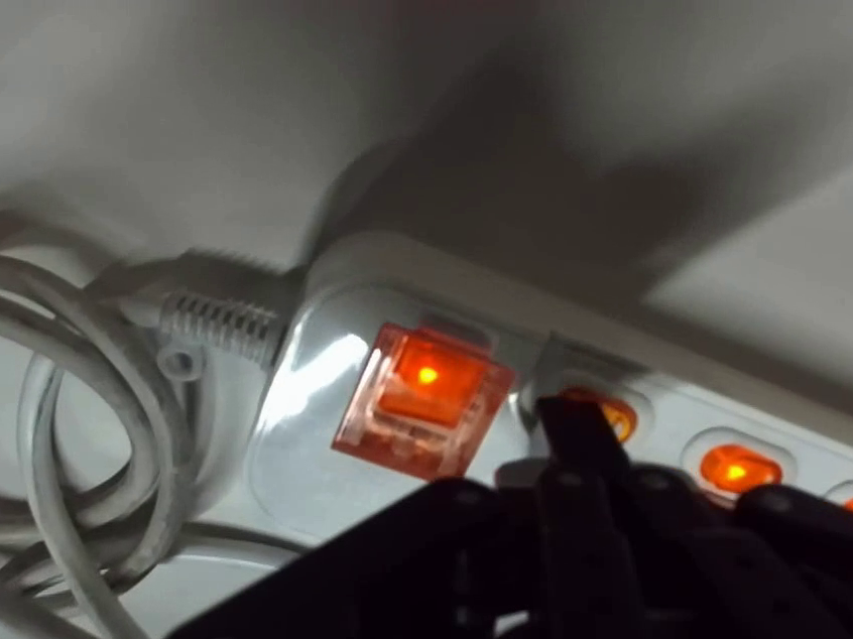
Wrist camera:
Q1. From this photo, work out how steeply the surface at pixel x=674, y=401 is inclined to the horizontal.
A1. about 2 deg

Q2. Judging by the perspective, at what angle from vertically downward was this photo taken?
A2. about 21 deg

